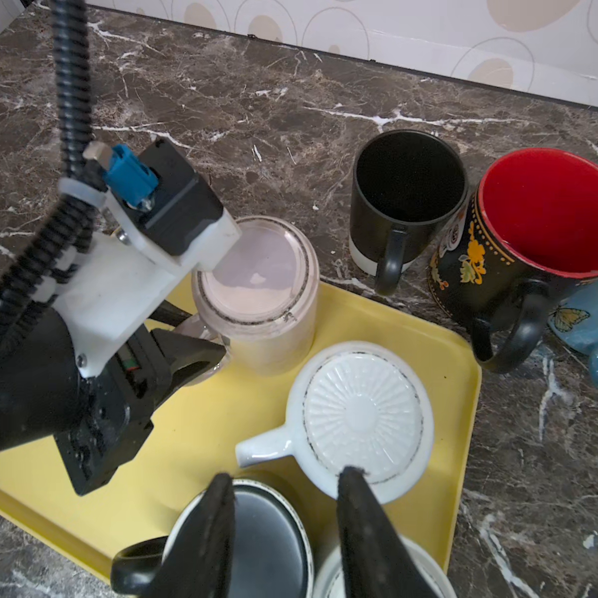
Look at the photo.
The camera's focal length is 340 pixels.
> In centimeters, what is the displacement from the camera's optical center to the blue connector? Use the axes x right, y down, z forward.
-5.6, -4.0, 12.0
